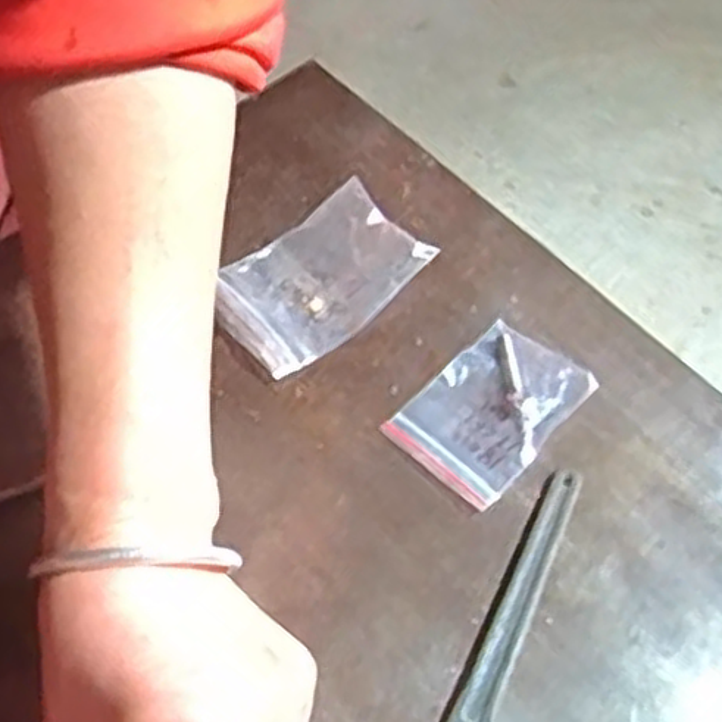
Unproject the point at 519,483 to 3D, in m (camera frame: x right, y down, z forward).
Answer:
(0.069, 0.053, 0.412)

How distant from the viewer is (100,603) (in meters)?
0.29

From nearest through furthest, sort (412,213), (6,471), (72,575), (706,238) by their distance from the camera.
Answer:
(72,575) < (6,471) < (412,213) < (706,238)

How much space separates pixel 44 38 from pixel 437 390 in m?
0.22

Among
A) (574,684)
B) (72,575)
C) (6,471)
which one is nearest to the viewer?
(72,575)

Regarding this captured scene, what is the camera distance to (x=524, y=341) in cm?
44.2

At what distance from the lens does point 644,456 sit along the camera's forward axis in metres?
0.41

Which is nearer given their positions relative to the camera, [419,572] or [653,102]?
[419,572]

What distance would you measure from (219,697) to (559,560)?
168 mm

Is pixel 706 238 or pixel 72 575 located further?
pixel 706 238

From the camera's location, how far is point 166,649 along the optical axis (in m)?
0.28

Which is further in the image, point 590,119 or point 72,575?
point 590,119

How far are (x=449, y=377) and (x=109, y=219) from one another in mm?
185

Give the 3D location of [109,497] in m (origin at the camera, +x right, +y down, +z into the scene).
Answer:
(-0.081, 0.044, 0.305)

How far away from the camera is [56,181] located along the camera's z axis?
1.026ft

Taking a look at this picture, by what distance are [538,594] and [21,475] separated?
0.22 m

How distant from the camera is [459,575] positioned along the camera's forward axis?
388 millimetres

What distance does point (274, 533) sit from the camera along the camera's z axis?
1.333 ft

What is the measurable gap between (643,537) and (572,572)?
3.3 cm

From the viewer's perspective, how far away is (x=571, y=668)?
14.37 inches

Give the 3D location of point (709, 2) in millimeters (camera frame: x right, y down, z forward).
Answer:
(622, -638, 1775)

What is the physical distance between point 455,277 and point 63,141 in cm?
21.7

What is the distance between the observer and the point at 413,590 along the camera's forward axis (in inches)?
15.11
